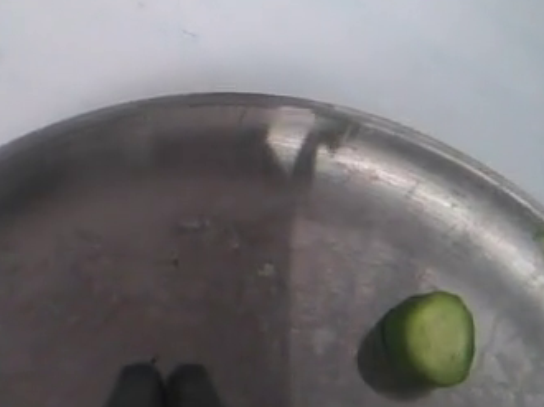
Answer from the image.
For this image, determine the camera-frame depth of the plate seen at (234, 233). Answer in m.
0.220
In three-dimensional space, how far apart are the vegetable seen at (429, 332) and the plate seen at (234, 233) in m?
0.056
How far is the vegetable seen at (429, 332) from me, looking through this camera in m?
0.212
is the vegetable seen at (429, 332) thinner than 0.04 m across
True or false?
True.
